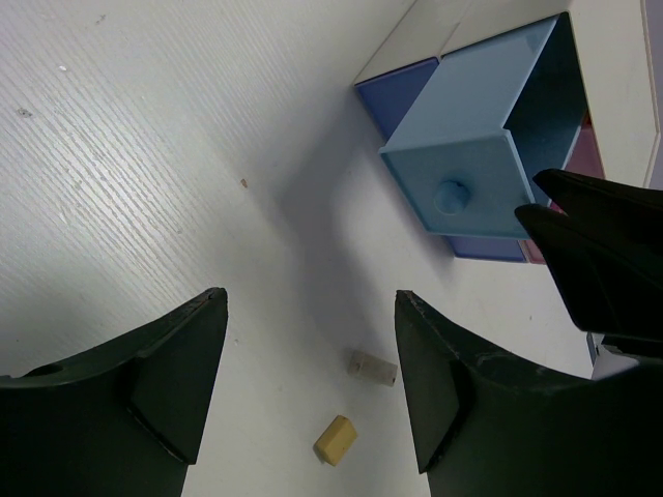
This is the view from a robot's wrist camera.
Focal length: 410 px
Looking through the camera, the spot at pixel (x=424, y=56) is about 288 millimetres away.
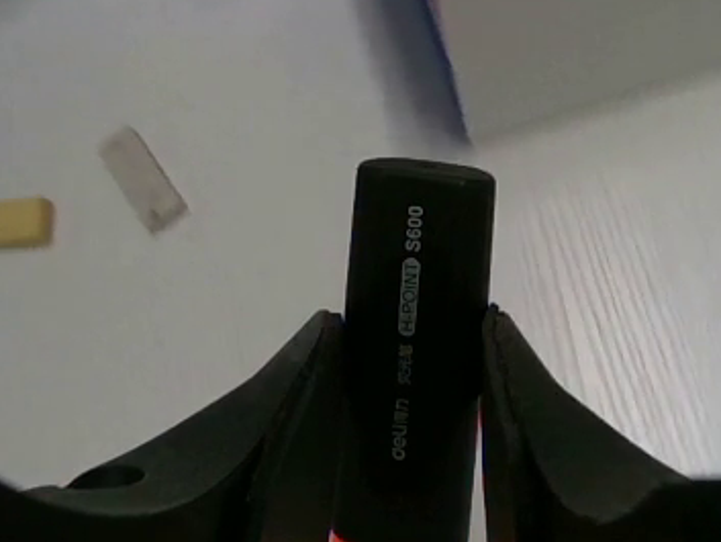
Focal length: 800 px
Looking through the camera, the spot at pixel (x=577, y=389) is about 349 millimetres away.
